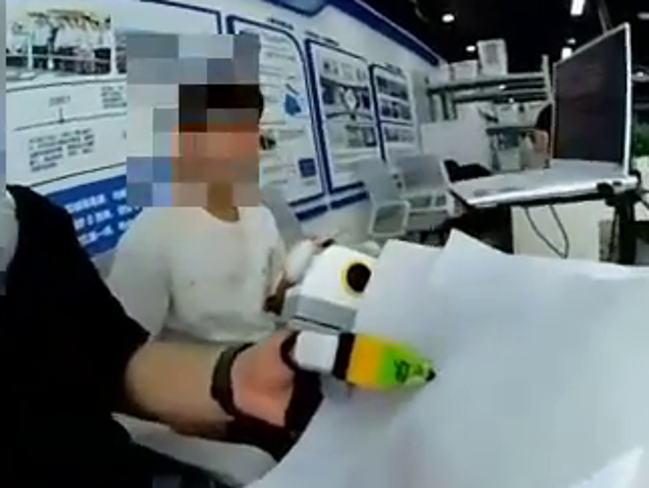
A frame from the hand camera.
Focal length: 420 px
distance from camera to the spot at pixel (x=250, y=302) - 3 feet.
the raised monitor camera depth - 2 feet.
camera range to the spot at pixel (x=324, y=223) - 9 feet.
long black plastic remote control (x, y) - Can't see any long black plastic remote control.
